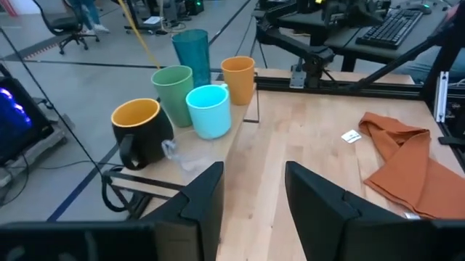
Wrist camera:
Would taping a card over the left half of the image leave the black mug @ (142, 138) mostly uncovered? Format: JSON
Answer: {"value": "no"}
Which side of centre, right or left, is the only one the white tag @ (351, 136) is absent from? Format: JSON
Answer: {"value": "left"}
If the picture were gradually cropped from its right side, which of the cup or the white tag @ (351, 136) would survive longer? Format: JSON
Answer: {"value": "the cup"}
